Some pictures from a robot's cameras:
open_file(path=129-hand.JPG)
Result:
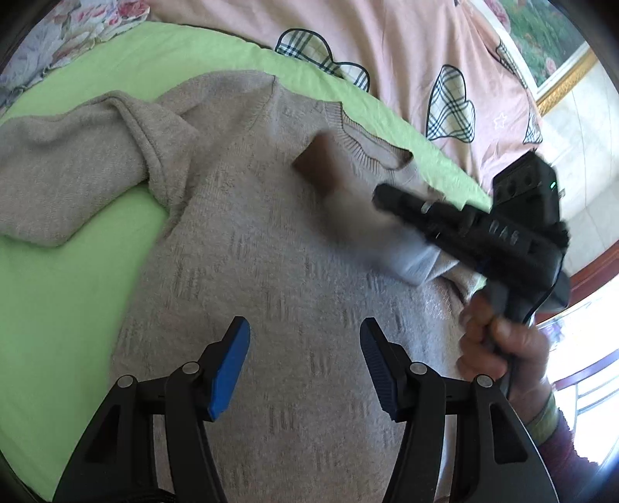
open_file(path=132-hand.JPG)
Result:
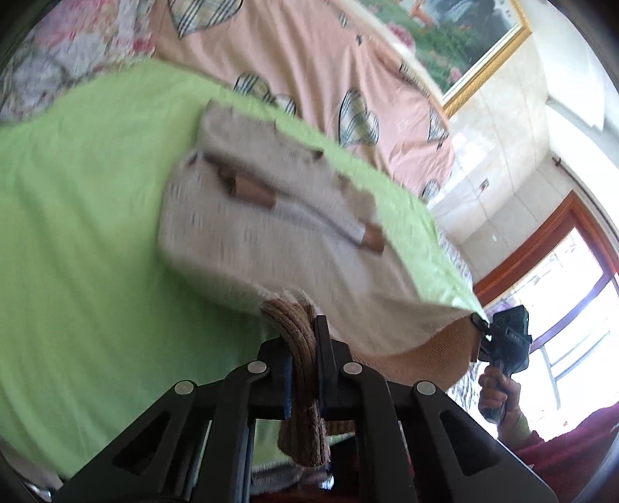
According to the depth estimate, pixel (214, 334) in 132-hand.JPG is 18.1 cm from the camera.
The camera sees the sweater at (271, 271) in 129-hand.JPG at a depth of 17.5 cm.
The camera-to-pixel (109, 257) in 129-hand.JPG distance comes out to 11.1 cm.
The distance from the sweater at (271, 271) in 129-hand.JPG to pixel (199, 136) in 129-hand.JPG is 13.3 cm.
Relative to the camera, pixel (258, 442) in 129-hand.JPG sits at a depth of 11.1 cm.
